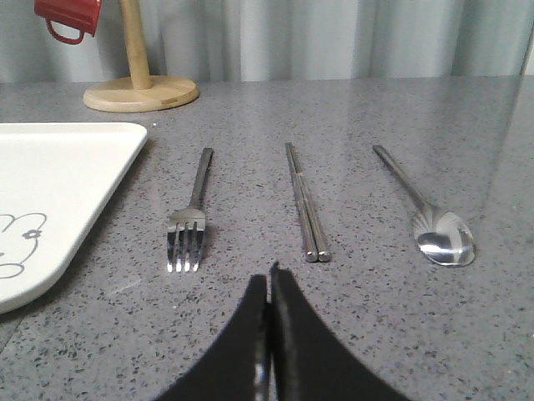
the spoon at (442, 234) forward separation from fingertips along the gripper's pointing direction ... 14 centimeters.
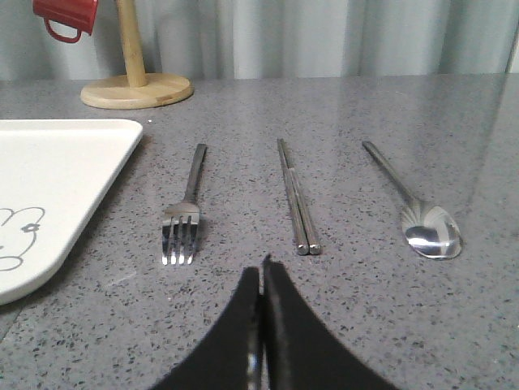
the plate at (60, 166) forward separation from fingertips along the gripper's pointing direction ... 24 centimeters.
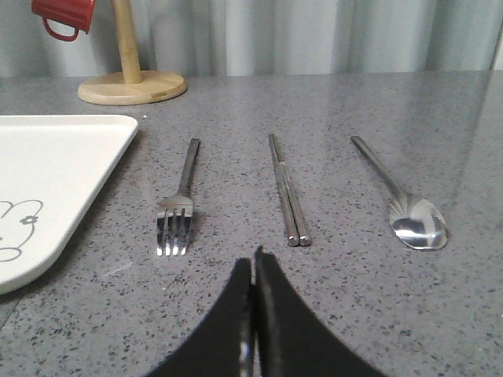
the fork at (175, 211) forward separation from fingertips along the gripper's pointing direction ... 14 centimeters.
